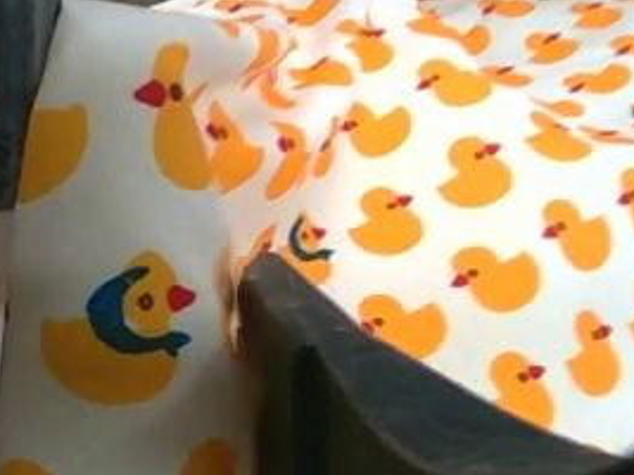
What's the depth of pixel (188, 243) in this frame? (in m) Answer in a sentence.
Pixel (188, 243) sits about 0.107 m away.
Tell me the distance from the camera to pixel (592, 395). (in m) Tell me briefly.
0.215 m from the camera.
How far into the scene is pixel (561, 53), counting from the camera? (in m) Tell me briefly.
Looks like 0.291 m.
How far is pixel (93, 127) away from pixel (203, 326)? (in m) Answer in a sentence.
I get 0.024 m.
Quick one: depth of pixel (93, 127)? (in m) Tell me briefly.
Depth: 0.102 m.
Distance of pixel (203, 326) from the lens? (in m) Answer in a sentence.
It's roughly 0.109 m from the lens.
